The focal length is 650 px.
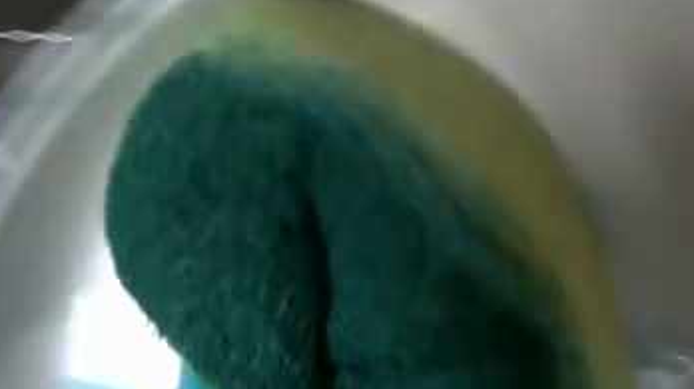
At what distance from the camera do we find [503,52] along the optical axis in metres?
0.09

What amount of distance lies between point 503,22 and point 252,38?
0.03 meters

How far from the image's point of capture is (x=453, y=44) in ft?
0.28

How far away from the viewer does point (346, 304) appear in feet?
0.27

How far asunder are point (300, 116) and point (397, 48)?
16 mm

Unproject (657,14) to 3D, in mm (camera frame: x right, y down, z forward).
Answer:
(40, -23, 85)

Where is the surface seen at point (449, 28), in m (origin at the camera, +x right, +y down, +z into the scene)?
(0.013, -0.022, 0.086)

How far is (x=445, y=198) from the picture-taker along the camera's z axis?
0.276 ft

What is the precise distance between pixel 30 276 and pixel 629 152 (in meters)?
0.09

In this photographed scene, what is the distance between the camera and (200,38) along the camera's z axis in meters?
0.09

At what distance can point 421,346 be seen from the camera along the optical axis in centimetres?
8.4

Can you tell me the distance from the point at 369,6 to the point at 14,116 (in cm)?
5.3

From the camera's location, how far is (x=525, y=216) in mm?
88

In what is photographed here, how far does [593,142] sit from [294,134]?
1.63 inches

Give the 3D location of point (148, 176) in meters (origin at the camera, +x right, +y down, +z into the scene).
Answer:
(-0.027, -0.002, 0.086)

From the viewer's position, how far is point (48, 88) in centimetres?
8.7

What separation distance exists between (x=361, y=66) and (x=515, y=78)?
0.02 m

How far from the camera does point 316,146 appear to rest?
8.2 cm
